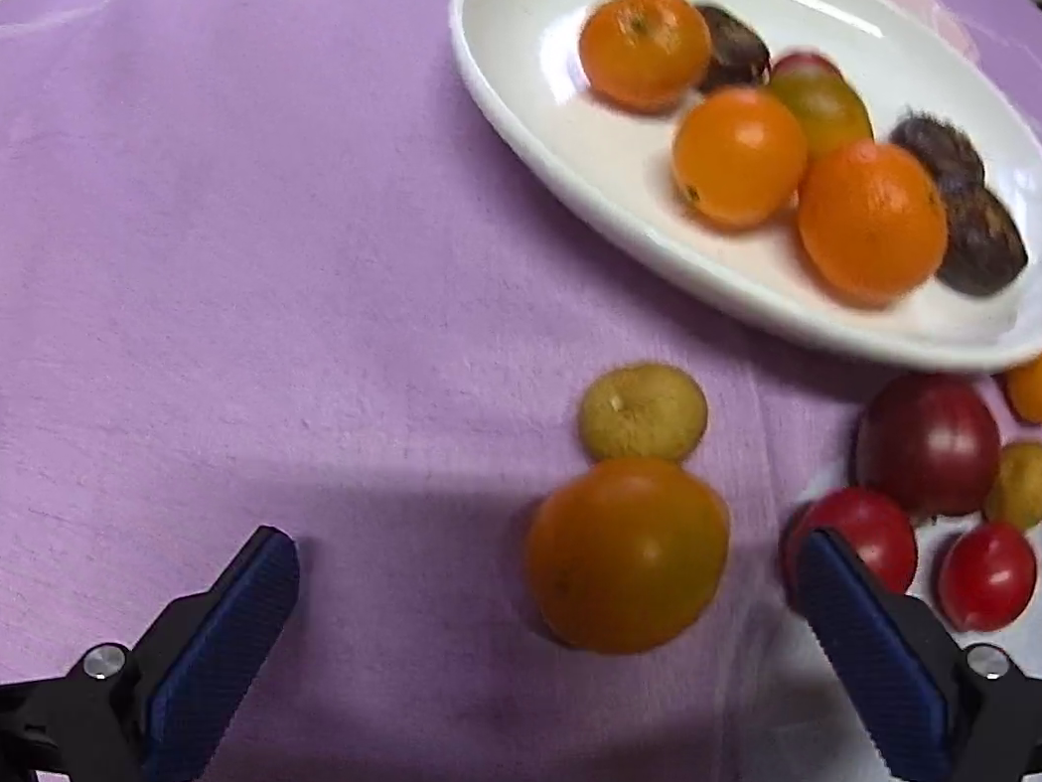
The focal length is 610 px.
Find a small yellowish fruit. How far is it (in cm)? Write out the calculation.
Location: (644, 409)
Edges: (576, 410), (708, 413)
Apparent span = sqrt((708 - 576)^2 + (413 - 410)^2) = 132 px
Actual span: about 2.9 cm
Distance from the camera = focal length * actual span / apparent span = 610 * 2.9 / 132 = 13.4 cm
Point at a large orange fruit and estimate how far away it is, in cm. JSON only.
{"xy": [625, 555], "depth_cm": 9.9}
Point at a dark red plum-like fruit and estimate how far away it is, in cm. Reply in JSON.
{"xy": [931, 444], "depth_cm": 11.7}
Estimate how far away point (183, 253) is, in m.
0.15
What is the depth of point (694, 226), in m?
0.17
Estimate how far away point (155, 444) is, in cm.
12.4
